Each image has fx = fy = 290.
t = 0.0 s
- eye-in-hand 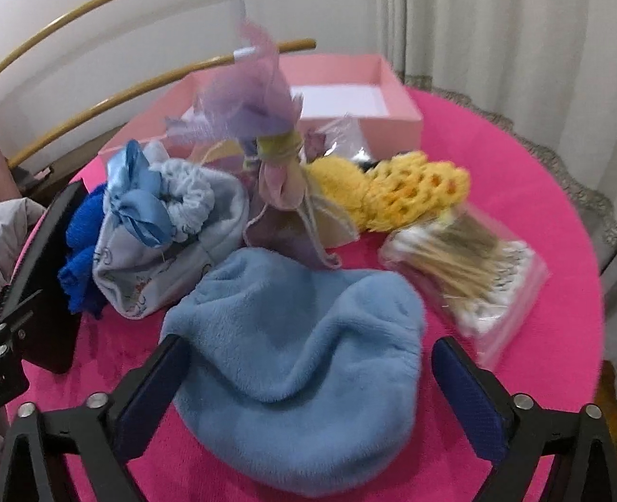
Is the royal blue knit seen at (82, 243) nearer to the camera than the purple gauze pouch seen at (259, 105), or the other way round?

purple gauze pouch

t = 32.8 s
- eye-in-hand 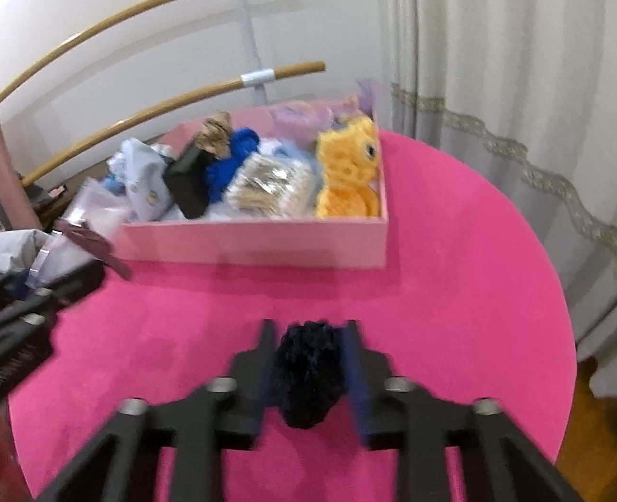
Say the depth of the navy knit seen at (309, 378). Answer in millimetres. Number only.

107

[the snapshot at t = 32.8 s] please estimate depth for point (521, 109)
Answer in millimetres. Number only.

636

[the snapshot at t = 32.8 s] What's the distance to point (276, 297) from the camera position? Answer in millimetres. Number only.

184

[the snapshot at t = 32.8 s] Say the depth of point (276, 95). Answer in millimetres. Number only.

1285

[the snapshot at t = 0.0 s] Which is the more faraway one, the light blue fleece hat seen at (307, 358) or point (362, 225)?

point (362, 225)

